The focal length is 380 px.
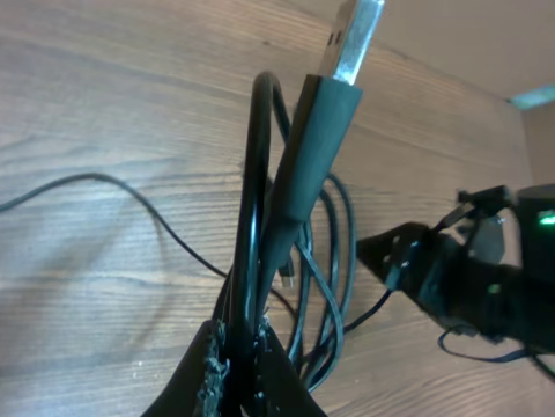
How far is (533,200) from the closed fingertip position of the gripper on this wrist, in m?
0.258

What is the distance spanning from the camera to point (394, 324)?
1.817ft

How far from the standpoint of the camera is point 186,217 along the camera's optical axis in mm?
390

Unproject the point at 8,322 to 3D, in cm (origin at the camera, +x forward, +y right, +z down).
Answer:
(28.2, -21.6, 9.2)

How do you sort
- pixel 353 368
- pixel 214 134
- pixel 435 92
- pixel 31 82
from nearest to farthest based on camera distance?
1. pixel 31 82
2. pixel 214 134
3. pixel 353 368
4. pixel 435 92

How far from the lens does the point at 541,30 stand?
0.665m

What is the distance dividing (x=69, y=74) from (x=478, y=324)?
0.428 meters

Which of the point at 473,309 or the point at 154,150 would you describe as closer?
the point at 473,309

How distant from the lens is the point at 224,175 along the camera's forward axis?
427 millimetres

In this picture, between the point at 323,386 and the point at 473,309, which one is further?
the point at 323,386

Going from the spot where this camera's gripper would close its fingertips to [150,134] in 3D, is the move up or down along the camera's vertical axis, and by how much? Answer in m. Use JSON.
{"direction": "up", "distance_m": 0.111}

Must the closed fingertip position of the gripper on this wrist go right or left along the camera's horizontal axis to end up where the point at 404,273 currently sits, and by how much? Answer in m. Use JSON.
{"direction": "right", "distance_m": 0.124}

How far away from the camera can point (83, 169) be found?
336 millimetres

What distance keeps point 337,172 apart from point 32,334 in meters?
0.407

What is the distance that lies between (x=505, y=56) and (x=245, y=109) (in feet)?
1.822

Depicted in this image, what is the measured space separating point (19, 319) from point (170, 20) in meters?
0.345

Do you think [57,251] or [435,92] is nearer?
[57,251]

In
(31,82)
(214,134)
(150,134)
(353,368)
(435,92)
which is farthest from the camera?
(435,92)

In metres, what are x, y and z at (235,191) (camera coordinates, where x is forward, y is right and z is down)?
(0.432, -0.049, -0.019)

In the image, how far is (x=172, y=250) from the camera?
0.375 metres

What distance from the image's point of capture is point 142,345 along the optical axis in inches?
13.45

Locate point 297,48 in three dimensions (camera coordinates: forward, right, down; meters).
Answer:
(0.536, 0.028, -0.227)

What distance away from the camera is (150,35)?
40.2cm

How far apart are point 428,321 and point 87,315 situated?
496mm

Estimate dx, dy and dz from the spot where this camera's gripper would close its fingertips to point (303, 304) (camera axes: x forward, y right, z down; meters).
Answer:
(0.363, 0.040, 0.081)

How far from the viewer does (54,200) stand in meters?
0.317

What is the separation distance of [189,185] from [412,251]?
23.1 cm
